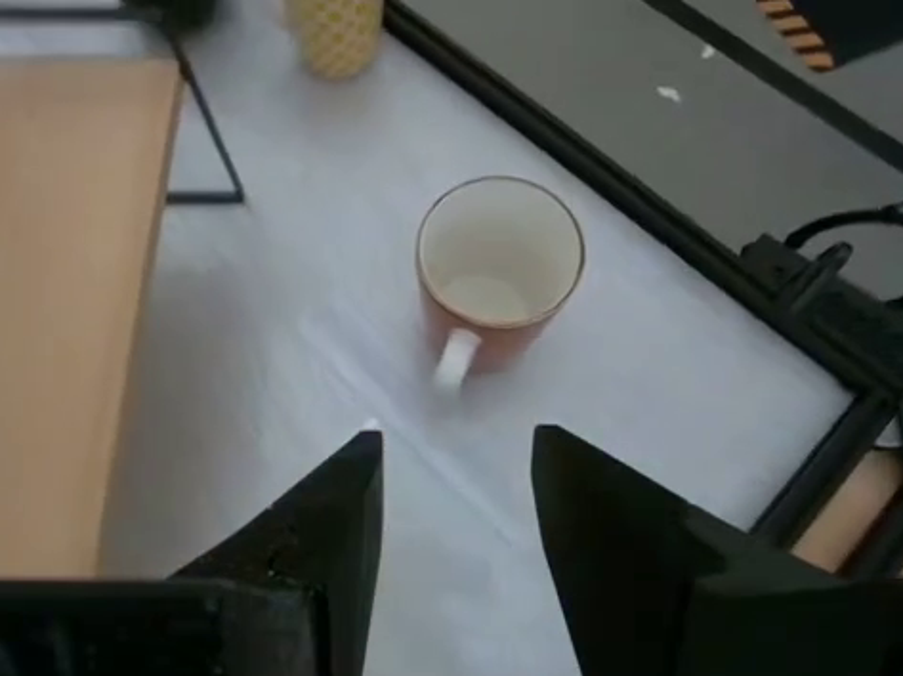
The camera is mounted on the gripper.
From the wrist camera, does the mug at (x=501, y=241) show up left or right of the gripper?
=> right
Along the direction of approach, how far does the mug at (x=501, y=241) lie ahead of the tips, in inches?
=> 9.7
